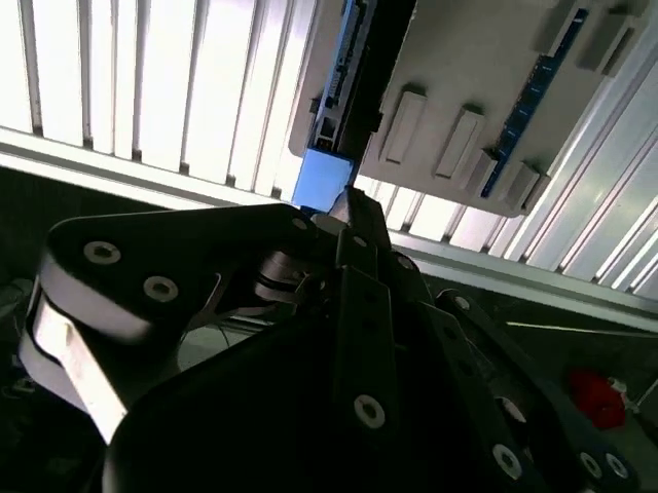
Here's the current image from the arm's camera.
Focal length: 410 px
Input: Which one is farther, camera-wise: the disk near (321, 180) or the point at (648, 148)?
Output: The point at (648, 148)
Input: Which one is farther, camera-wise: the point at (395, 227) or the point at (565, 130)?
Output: The point at (395, 227)
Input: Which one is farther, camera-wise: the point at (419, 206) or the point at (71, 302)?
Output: The point at (419, 206)
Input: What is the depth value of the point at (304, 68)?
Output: Approx. 0.298 meters
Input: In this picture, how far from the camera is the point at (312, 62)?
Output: Approx. 0.289 meters
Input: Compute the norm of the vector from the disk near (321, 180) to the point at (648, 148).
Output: Approx. 0.301 meters
